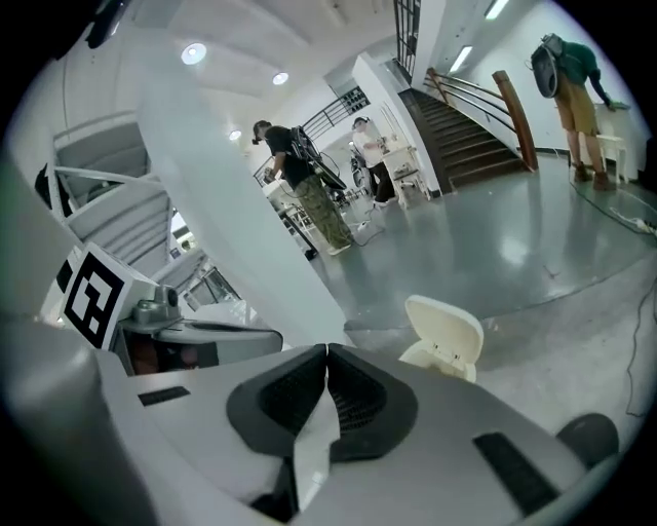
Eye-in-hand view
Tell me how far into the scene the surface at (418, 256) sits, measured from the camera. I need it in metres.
0.963 metres

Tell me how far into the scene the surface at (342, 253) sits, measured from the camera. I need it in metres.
1.732 metres

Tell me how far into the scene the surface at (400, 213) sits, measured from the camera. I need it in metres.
1.908 metres

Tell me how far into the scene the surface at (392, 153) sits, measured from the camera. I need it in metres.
1.922 metres

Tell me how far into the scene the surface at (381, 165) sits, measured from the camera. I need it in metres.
2.416 metres

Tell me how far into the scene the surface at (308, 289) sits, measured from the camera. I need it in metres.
0.640 metres

